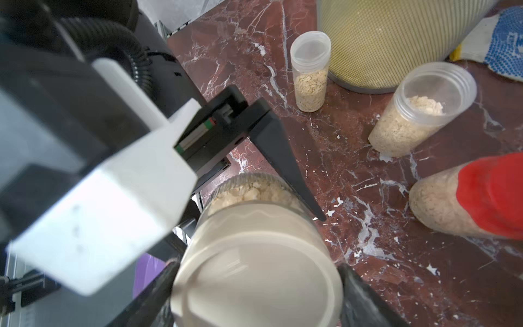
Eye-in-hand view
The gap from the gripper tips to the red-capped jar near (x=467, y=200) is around 21.5 cm.
